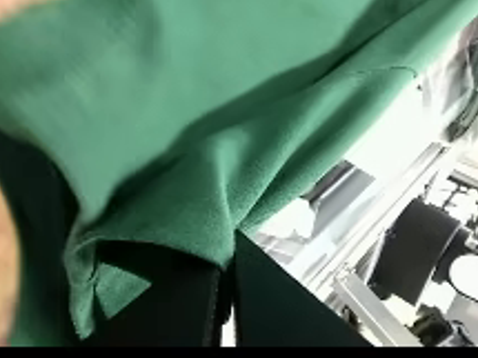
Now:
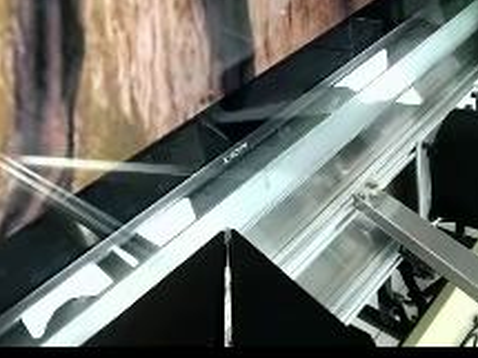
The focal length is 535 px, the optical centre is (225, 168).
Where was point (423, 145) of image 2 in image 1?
[386, 231]
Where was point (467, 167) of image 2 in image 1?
[416, 255]
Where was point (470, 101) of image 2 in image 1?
[422, 190]
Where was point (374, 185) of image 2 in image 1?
[350, 268]
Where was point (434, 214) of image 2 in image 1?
[373, 280]
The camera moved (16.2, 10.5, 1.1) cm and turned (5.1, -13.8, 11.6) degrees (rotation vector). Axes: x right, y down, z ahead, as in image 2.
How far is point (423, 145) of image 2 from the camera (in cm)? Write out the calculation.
Same point in image 1: (386, 231)
Lens distortion: small
Without the rotation = (386, 231) rotated by (-5.1, 13.8, -11.6) degrees = (560, 238)
Parallax in x = 560 − 423 = 137 px
Pixels from centre = 560 − 225 = 335 px
Depth = (focal length × move right − pixels from centre × move ahead) ÷ parallax = (535 × 16.2 − 335 × 1.1) ÷ 137 = (8667 − 368.5) ÷ 137 = 8298.5 ÷ 137 = 60.6 cm
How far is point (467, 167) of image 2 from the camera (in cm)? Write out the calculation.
Same point in image 1: (416, 255)
Lens distortion: small
Without the rotation = (416, 255) rotated by (-5.1, 13.8, -11.6) degrees = (604, 259)
Parallax in x = 604 − 467 = 137 px
Pixels from centre = 604 − 225 = 379 px
Depth = (focal length × move right − pixels from centre × move ahead) ÷ parallax = (535 × 16.2 − 379 × 1.1) ÷ 137 = (8667 − 416.9) ÷ 137 = 8250.1 ÷ 137 = 60.2 cm
